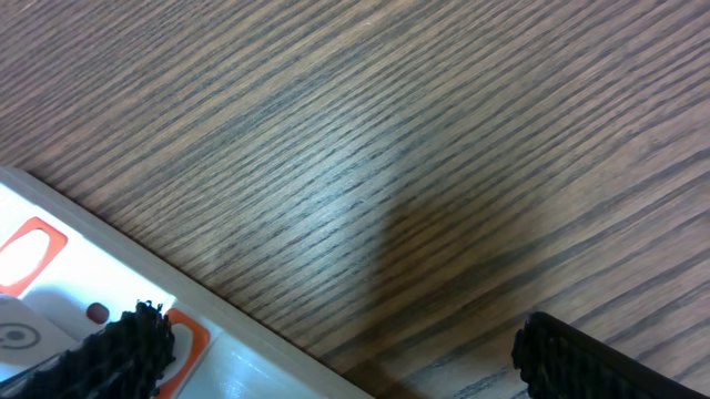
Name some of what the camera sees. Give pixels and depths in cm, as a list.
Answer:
- orange-red switch [23, 249]: 10.6 cm
- socket [77, 305]: 10.1 cm

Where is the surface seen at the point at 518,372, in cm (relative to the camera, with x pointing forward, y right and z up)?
(11.0, 5.1, -5.4)

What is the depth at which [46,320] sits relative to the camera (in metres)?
0.089

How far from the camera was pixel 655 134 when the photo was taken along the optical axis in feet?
0.362

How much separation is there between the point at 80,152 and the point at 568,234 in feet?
0.557

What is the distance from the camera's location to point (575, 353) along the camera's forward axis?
75mm

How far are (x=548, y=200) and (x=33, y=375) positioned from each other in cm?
13.0

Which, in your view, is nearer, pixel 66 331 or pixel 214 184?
pixel 66 331

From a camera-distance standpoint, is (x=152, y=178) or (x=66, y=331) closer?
(x=66, y=331)

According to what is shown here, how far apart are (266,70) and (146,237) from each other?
7.2 cm

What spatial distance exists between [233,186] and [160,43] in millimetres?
60

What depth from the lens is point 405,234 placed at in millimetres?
116

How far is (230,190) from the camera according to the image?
0.123 metres

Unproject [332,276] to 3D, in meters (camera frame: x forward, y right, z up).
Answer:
(0.118, -0.006, -0.026)

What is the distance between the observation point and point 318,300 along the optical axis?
118 mm

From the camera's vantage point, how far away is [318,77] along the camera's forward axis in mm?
122

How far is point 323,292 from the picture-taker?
0.118 m
